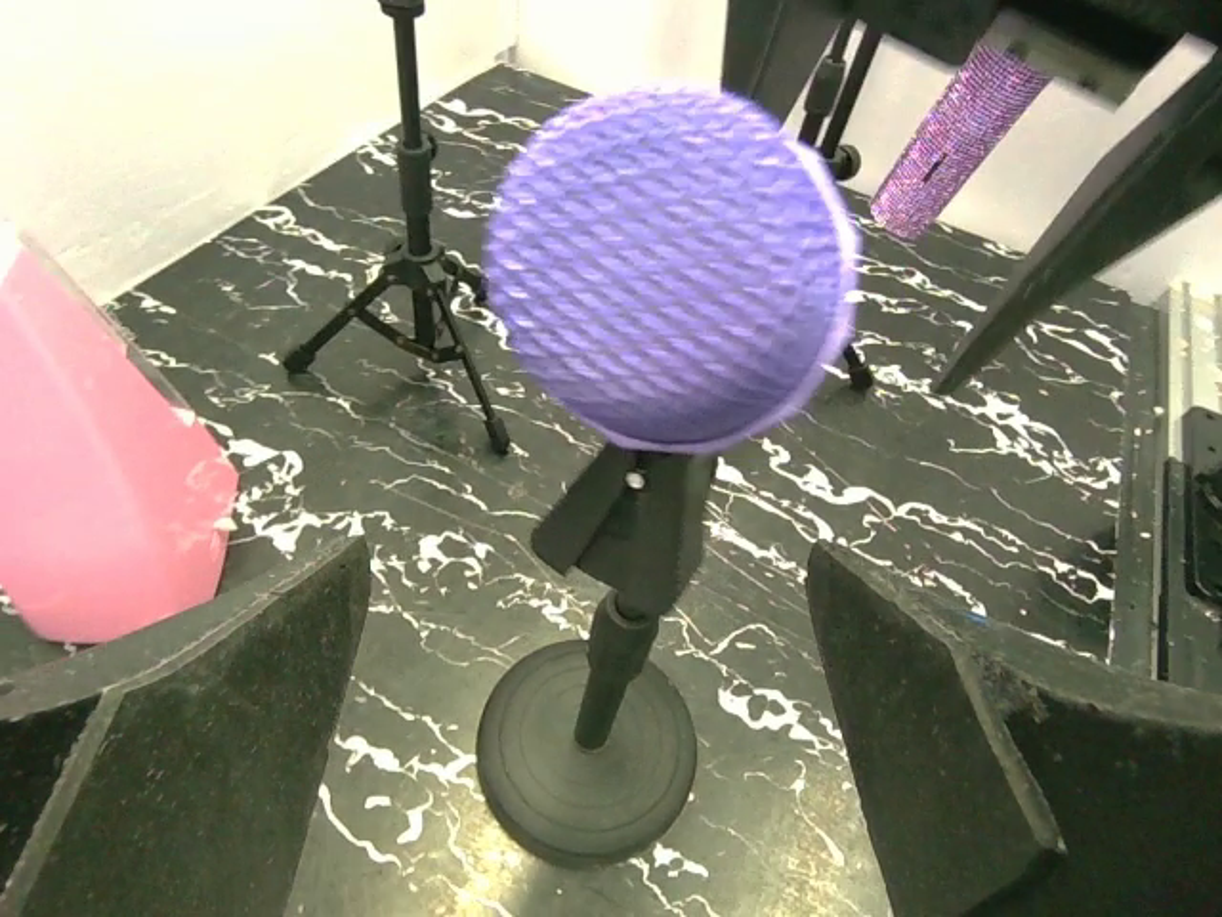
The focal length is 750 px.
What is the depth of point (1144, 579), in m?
0.50
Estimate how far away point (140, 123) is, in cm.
50.7
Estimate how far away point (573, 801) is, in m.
0.34
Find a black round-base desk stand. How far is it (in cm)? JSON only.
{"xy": [587, 734], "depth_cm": 34.3}
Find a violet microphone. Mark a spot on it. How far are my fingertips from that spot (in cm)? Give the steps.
Where the fingertips would meet: at (587, 556), depth ~ 14.9 cm
Violet microphone: at (673, 247), depth ~ 8.2 cm
Ahead = object depth - fingertip depth = 8.2 - 14.9 = -6.7 cm
Right of the fingertips ~ 1.0 cm
Down from the fingertips ~ -4.2 cm
Total distance = sqrt(ahead**2 + right**2 + down**2) = sqrt((-6.7)**2 + 1.0**2 + (-4.2)**2) = 8.0 cm
